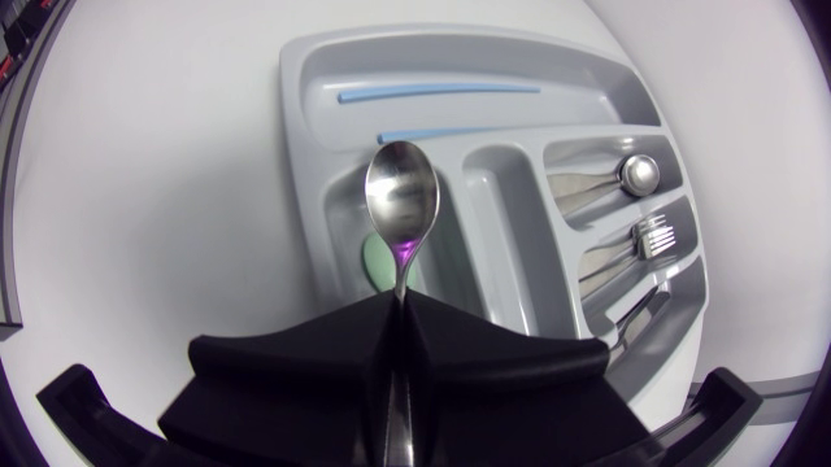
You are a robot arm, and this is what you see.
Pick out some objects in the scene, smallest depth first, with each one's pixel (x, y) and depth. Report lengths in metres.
1. light green plastic object: [378, 260]; 0.146 m
2. gray cutlery tray: [500, 249]; 0.162 m
3. blue chopstick: [383, 138]; 0.170 m
4. blue chopstick: [349, 96]; 0.171 m
5. silver fork: [651, 236]; 0.213 m

